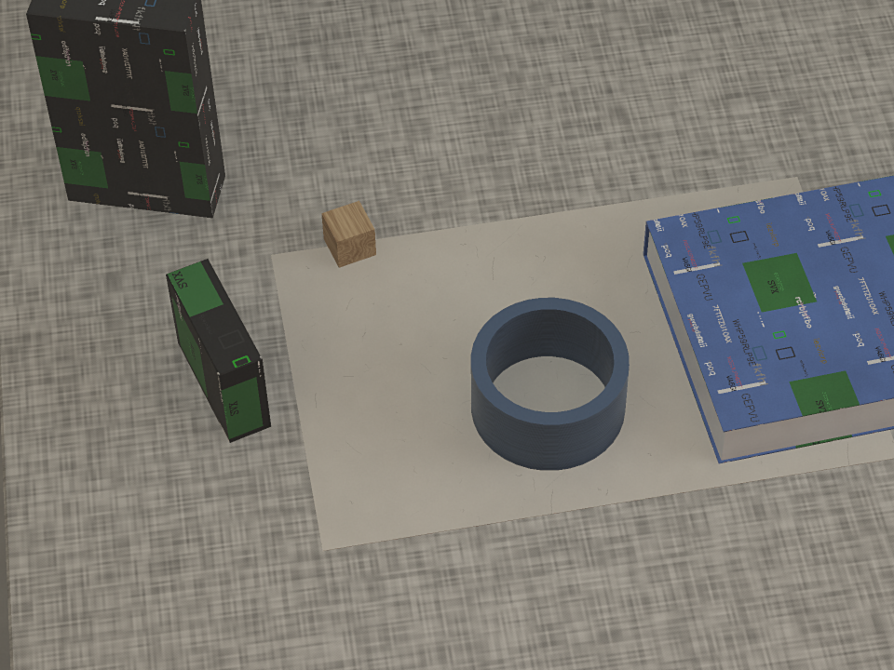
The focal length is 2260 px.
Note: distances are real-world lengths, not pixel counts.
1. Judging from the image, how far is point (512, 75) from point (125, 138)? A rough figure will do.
Around 0.3m.
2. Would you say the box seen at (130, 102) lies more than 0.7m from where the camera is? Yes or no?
Yes.
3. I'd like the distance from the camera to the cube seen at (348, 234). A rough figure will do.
Around 1.4m.
